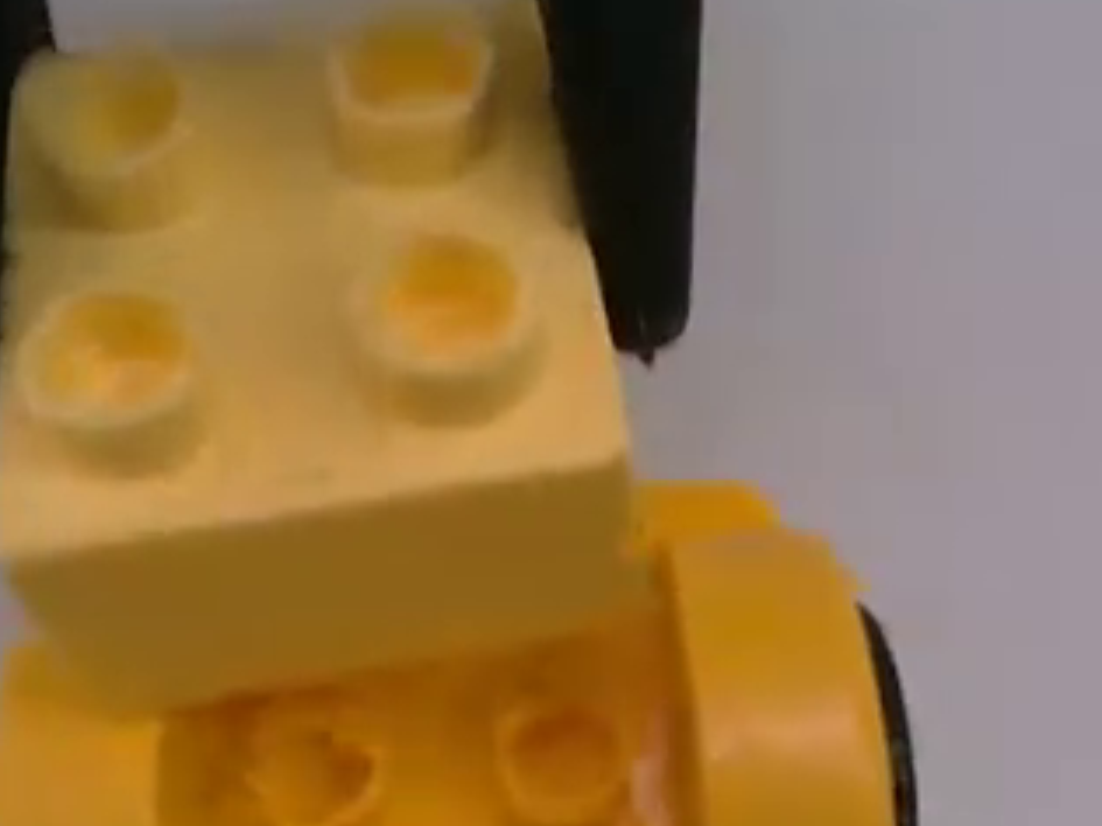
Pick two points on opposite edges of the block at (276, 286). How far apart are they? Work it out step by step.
Actual size ≈ 3.7 cm
Endpoints: (242, 44), (333, 678)
Size in pixels = √((333 − 242)² + (678 − 44)²) = 640 px
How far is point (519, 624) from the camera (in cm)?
7.8
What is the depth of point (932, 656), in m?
0.118
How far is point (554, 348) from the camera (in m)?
0.070
